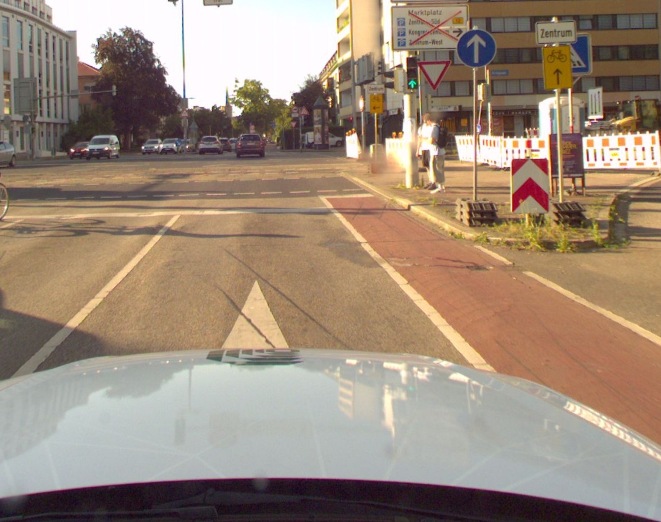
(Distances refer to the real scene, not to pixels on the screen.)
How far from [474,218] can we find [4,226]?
7.71 metres

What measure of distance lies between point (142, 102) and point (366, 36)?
113ft

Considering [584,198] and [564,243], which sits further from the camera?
[584,198]

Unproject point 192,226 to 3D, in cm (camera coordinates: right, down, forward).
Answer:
(-231, -55, 929)

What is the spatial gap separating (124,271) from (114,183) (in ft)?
39.8

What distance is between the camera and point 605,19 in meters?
52.5

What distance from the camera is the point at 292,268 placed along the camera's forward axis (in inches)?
259

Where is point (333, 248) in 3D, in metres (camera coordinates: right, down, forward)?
(0.00, -0.18, 7.66)

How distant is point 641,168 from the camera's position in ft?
61.5

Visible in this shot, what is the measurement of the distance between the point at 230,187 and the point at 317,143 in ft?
134

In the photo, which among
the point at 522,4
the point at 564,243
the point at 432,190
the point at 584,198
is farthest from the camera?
the point at 522,4

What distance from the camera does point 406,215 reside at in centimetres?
1041

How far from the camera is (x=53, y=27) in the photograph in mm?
62340

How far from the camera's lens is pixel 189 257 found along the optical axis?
7.14 m

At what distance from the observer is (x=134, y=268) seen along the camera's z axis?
21.2ft

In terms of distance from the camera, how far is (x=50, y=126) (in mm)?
67462

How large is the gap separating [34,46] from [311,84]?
34.9 m

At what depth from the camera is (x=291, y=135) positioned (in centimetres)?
6436

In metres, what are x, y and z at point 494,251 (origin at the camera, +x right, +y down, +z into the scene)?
(1.97, -0.16, 7.58)

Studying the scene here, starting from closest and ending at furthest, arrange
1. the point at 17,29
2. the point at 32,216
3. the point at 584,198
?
1. the point at 32,216
2. the point at 584,198
3. the point at 17,29

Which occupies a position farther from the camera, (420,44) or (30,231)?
(420,44)

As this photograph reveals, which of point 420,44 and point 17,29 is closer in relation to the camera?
point 420,44

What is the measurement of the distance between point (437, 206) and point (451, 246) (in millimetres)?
3196
